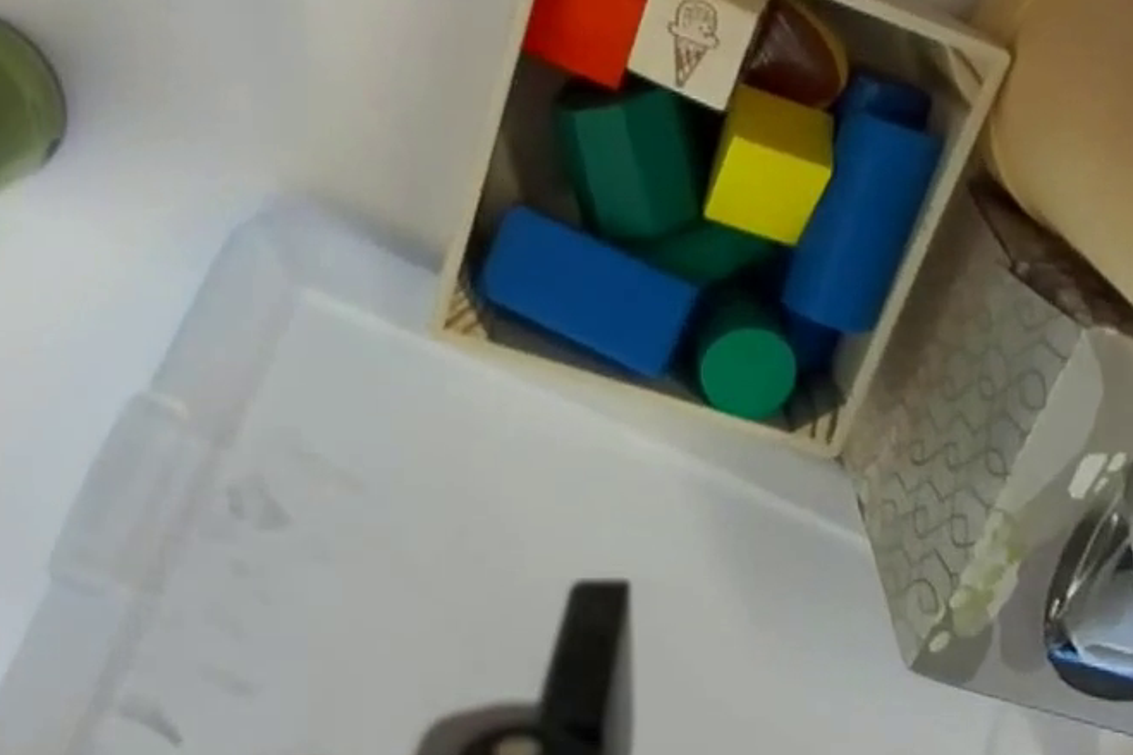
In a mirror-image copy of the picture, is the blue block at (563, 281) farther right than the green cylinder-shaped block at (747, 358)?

yes

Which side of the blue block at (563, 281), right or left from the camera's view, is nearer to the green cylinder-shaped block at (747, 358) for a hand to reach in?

right

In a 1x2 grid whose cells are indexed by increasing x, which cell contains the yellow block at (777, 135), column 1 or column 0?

column 1

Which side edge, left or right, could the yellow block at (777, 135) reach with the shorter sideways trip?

right

